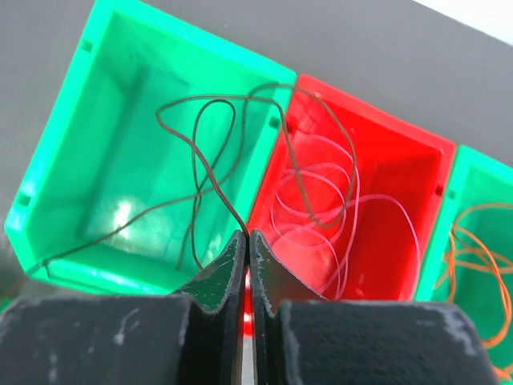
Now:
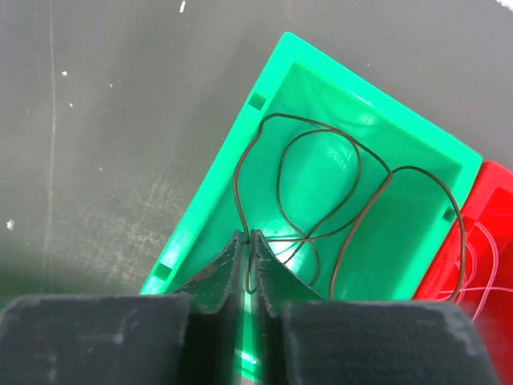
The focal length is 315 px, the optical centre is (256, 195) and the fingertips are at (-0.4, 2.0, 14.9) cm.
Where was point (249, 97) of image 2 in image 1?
[80, 42]
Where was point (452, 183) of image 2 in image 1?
[273, 96]
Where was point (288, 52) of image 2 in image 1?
[108, 3]
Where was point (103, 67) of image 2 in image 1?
out of view
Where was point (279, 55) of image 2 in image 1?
[100, 6]
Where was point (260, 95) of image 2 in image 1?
[88, 41]
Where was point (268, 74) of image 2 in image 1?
[93, 22]
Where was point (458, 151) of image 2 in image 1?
[274, 70]
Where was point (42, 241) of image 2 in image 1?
out of view
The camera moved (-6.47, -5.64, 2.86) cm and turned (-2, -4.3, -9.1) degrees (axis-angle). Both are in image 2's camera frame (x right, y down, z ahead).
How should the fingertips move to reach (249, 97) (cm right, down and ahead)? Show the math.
Same point in image 1: (80, 42)
Lens distortion: small
Without the rotation = (80, 42) rotated by (2, 4.3, 9.1) degrees = (133, 10)
Parallax in x = 133 − 249 = -116 px
Pixels from centre = 133 − 256 = -123 px
Depth = (focal length × move right − pixels from centre × move ahead) ÷ parallax = (315 × (-6.47) − (-123) × 2.86) ÷ (-116) = (-2038.05 − (-351.78)) ÷ (-116) = -1686.27 ÷ (-116) = 14.5 cm
Right of the camera = (x − centre x) × depth ÷ focal length = (249 − 256) × 14.5 ÷ 315 = -0.3 cm
Down from the camera = (y − centre y) × depth ÷ focal length = (97 − 195) × 14.5 ÷ 315 = -4.5 cm
Offset = (right, down, depth) − fingertips = (-0.3, -4.5, 14.5) − (-0.4, 2.0, 14.9) = (0.1, -6.5, -0.4) cm
Between the fingers? no
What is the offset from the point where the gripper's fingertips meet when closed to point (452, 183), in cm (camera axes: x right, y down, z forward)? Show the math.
Same point in image 1: (273, 96)
Lens distortion: small
Without the rotation = (273, 96) rotated by (2, 4.3, 9.1) degrees = (314, 89)
Parallax in x = 314 − 452 = -138 px
Pixels from centre = 314 − 256 = 58 px
Depth = (focal length × move right − pixels from centre × move ahead) ÷ parallax = (315 × (-6.47) − 58 × 2.86) ÷ (-138) = (-2038.05 − 165.88) ÷ (-138) = -2203.93 ÷ (-138) = 16.0 cm
Right of the camera = (x − centre x) × depth ÷ focal length = (452 − 256) × 16.0 ÷ 315 = 10.0 cm
Down from the camera = (y − centre y) × depth ÷ focal length = (183 − 195) × 16.0 ÷ 315 = -0.6 cm
Offset = (right, down, depth) − fingertips = (10.0, -0.6, 16.0) − (-0.4, 2.0, 14.9) = (10.4, -2.6, 1.1) cm
Between the fingers? no
